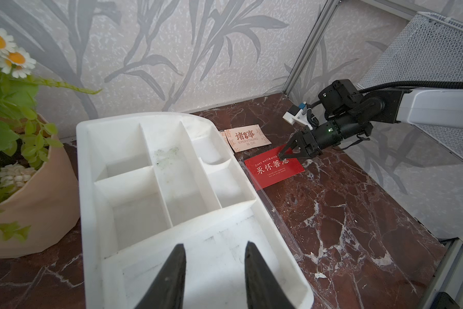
**how far sideways is the potted plant near (23, 180) from the tool tip**
24.8 cm to the left

**How far forward along the gripper's axis does the white organiser near (167, 190) sit relative to the gripper's fingertips?**
11.4 cm

**How far ahead, along the approach direction, is the potted plant near (23, 180) from the gripper fingers?**
12.2 cm

**Distance from the end of the fingers to the flower pot near (42, 206), please.**
29.3 cm

